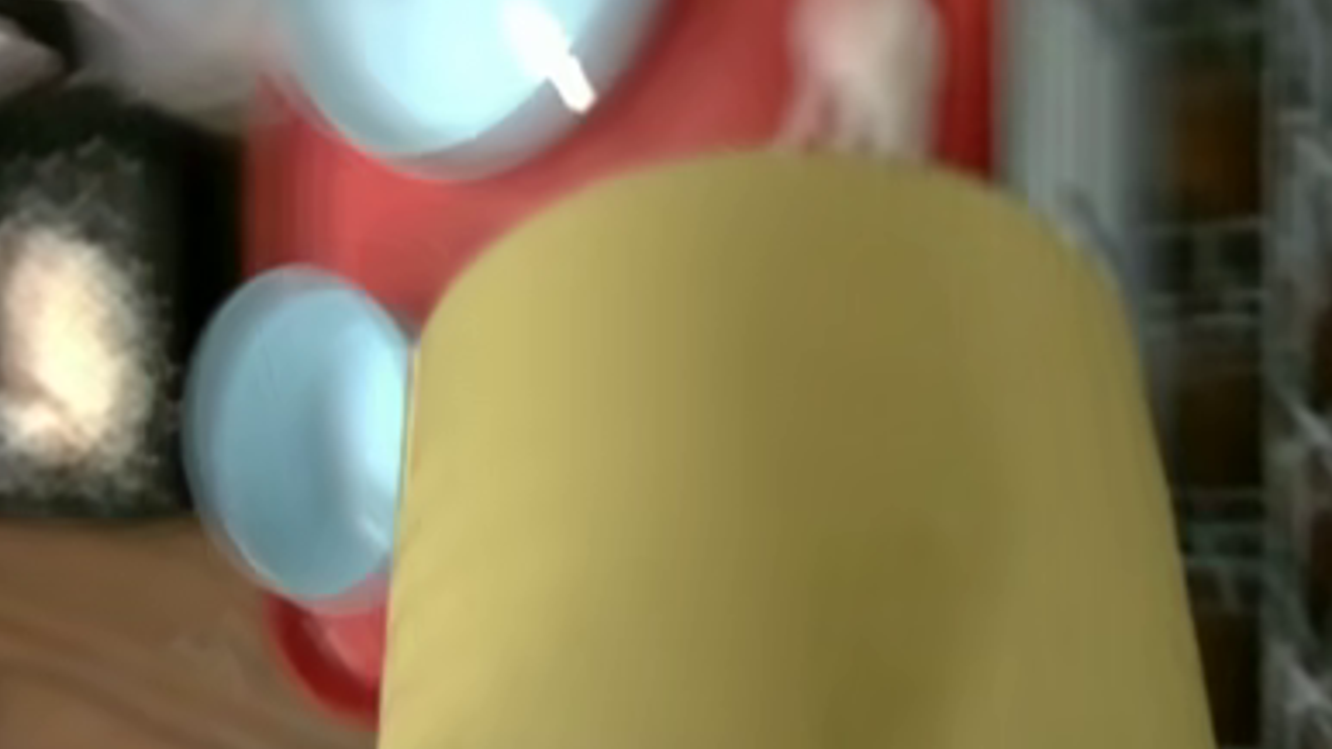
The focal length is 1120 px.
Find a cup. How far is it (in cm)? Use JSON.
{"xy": [791, 609], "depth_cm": 7.1}
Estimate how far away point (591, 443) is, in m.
0.077
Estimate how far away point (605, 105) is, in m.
0.390
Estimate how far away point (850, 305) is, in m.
0.080
